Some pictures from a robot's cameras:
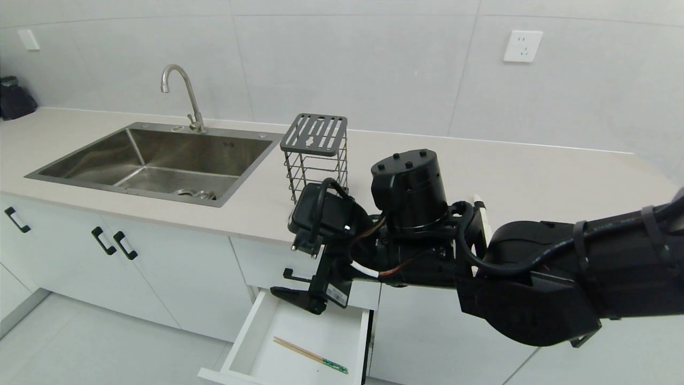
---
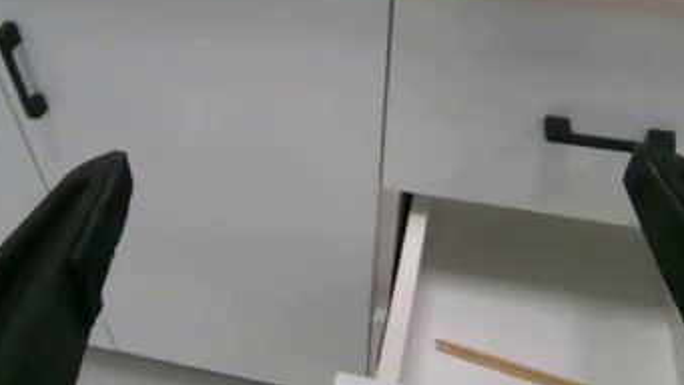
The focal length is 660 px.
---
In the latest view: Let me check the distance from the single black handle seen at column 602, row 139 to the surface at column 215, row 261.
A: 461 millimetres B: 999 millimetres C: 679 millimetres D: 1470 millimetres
A

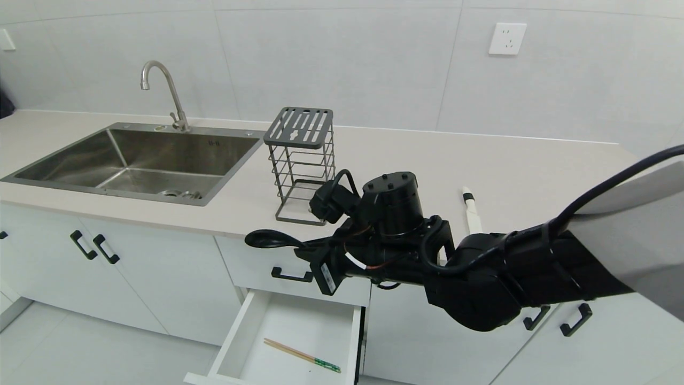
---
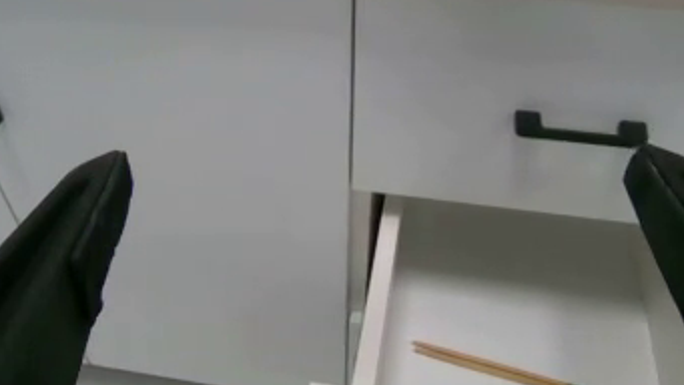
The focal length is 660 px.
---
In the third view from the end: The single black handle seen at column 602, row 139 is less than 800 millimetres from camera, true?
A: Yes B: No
A

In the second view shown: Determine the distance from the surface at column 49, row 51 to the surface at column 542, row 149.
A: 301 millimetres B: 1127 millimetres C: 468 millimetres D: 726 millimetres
C

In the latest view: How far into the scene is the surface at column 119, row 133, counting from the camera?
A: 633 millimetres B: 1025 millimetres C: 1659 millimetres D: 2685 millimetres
A

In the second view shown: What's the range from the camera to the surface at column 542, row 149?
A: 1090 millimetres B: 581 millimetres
B

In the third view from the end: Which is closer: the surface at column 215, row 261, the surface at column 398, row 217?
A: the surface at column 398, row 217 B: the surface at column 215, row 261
A

